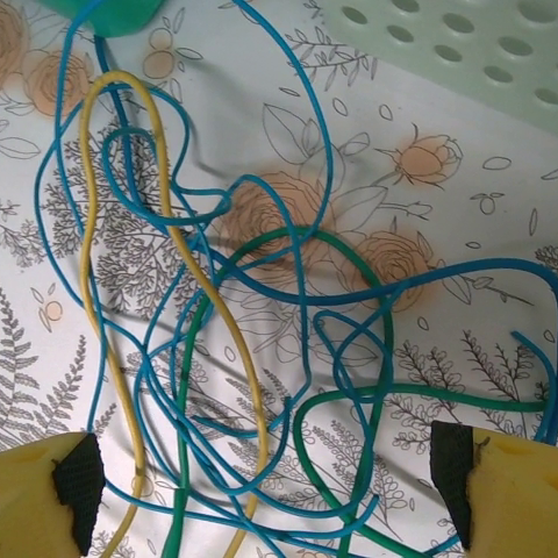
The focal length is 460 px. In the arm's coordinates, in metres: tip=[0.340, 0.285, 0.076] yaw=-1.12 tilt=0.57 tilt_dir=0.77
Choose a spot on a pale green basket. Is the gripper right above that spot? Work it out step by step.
Pale green basket: pixel (549, 63)
Spot straight below the gripper: (304, 403)
Error right in the image: about 0.067 m
Error up in the image: about 0.088 m
Image right, in the arm's axes = (cos(yaw), sin(yaw)) = (cos(-1.12), sin(-1.12)) = (0.436, -0.900)
Image up, in the arm's axes = (-sin(yaw), cos(yaw)) = (0.900, 0.436)
Move = error right * image right + error up * image up = 0.067 * (0.436, -0.900) + 0.088 * (0.900, 0.436) = (0.108, -0.022) m
Goal = tip + move = (0.340, 0.285) + (0.108, -0.022) = (0.448, 0.263) m
Distance to move = sqrt(0.108^2 + (-0.022)^2) = 0.110 m
Lined up (within 0.02 m)? 0.110 >= 0.02, so no
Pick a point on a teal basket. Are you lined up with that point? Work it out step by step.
Teal basket: pixel (117, 18)
Spot straight below the gripper: (304, 403)
Error right in the image: about -0.058 m
Error up in the image: about 0.133 m
Image right, in the arm's axes = (cos(yaw), sin(yaw)) = (cos(-1.12), sin(-1.12)) = (0.436, -0.900)
Image up, in the arm's axes = (-sin(yaw), cos(yaw)) = (0.900, 0.436)
Move = error right * image right + error up * image up = -0.058 * (0.436, -0.900) + 0.133 * (0.900, 0.436) = (0.094, 0.110) m
Goal = tip + move = (0.340, 0.285) + (0.094, 0.110) = (0.434, 0.395) m
Distance to move = sqrt(0.094^2 + 0.110^2) = 0.145 m
Lined up (within 0.02 m)? 0.145 >= 0.02, so no
